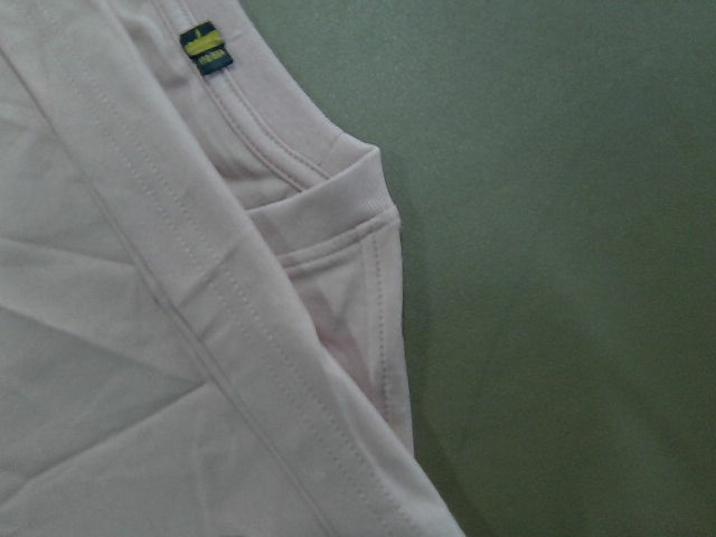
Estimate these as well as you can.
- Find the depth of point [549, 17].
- 17 cm
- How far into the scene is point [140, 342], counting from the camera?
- 16 cm
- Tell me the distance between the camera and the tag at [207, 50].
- 17 cm
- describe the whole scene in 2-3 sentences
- A light pink garment with creases and stitched seams fills the left side of the view, with a ribbed band and a small dark label with yellow markings near the top. The right side is an empty, plain green surface. The lighting is dim and the image is a bit grainy.
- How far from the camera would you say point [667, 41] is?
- 16 cm
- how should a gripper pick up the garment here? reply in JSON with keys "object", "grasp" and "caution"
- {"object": "pale pink garment", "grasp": "pinch a folded, stitched edge and lift slowly", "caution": "soft fabric will sag and shift, so avoid snagging the stitching"}
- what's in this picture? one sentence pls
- A close-up of a pale pink piece of clothing with stitched seams and a small dark and yellow label, lying on a plain green surface.
